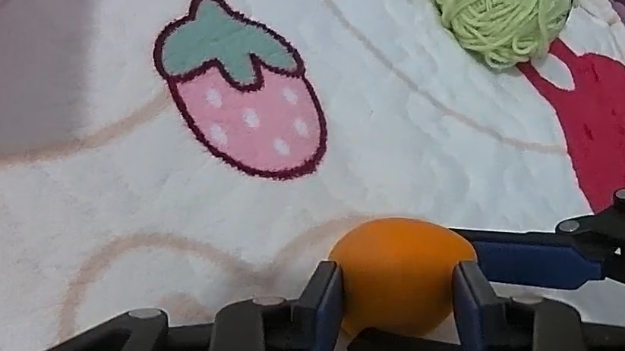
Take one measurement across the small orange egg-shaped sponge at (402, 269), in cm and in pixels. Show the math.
Actual span: about 3.3 cm
Endpoints: (401, 333), (404, 218)
Apparent span = sqrt((404 - 401)^2 + (333 - 218)^2) = 115 px
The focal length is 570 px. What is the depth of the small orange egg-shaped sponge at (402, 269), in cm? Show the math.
Depth = focal length * actual span / apparent span = 570 * 3.3 / 115 = 16.4 cm
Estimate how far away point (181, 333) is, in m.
0.09
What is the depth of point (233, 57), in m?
0.21
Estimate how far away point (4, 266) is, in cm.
12.4
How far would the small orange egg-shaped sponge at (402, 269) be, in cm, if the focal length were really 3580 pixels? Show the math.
Depth = focal length * actual span / apparent span = 3580 * 3.3 / 115 = 102.7 cm
